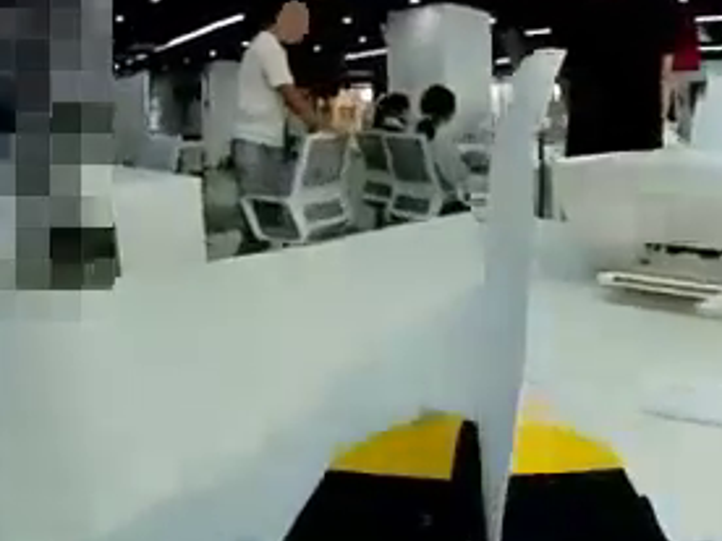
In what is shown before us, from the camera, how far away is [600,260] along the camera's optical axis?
2.189 ft

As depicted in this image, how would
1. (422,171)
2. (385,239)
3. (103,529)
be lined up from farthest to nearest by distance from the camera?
(422,171)
(385,239)
(103,529)

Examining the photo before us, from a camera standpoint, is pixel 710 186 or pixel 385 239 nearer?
pixel 710 186

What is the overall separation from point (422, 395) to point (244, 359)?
16.4 centimetres

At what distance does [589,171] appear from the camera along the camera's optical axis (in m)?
0.605

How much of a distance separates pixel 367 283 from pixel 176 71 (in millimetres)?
5086

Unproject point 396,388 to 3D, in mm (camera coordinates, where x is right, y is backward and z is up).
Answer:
(24, -412, -89)

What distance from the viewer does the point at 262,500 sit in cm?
28.3

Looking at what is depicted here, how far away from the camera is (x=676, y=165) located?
530 millimetres

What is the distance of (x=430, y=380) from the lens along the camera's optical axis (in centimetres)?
41.9

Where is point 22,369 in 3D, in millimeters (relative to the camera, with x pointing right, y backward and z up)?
(-305, -422, -101)

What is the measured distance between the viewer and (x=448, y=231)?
0.969 metres

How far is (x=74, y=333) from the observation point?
1.688 ft

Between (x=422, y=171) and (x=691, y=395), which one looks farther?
(x=422, y=171)

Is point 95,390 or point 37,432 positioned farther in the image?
point 95,390

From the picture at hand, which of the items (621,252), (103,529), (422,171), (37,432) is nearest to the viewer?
(103,529)

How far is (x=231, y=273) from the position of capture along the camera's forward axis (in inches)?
29.27

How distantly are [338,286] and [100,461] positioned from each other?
406mm

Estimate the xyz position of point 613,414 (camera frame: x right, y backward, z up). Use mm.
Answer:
(163, -335, -103)

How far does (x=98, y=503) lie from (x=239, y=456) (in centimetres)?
9.6

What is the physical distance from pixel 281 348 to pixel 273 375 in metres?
0.055

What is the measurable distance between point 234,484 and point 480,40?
5750mm

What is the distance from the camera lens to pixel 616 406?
344 millimetres
